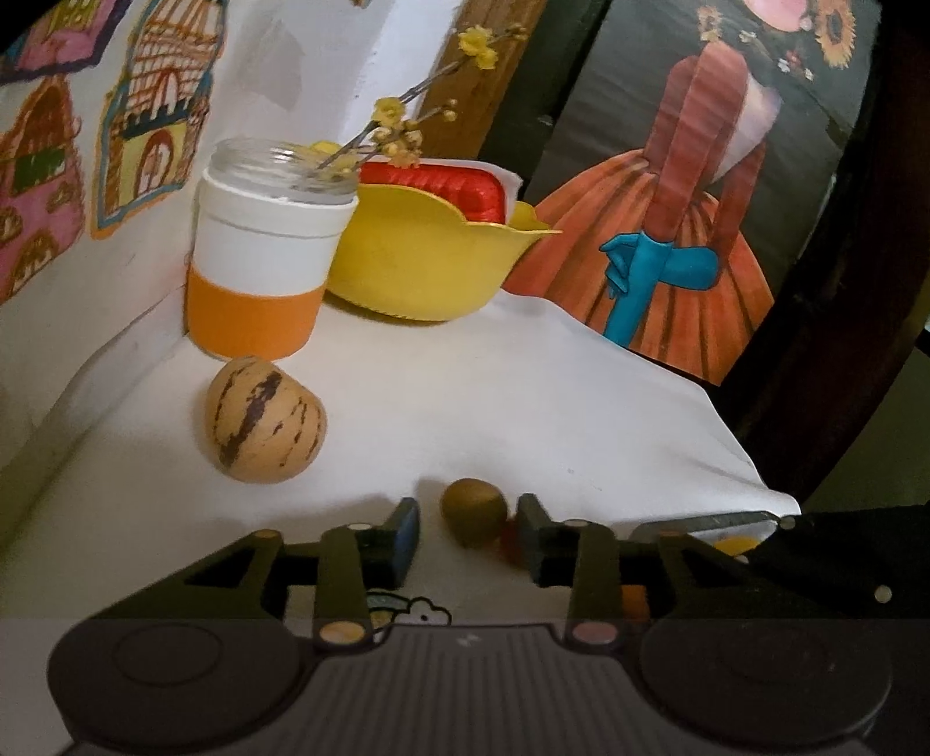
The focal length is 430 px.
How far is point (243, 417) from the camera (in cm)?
12.9
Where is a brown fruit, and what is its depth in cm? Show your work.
Pixel: (472, 505)
Opposite edges: (461, 480), (489, 542)
Span in pixels = √((489 - 461)² + (542 - 480)²) = 68 px
Real span ≈ 2.8 cm
Distance = focal length × real span / span in pixels = 430 × 2.8 / 68 = 17.7 cm
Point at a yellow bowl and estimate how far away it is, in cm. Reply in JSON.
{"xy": [411, 258], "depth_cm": 25.3}
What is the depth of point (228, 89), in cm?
14.3
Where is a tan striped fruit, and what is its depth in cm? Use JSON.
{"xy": [266, 423], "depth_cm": 13.2}
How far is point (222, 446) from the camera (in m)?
0.130
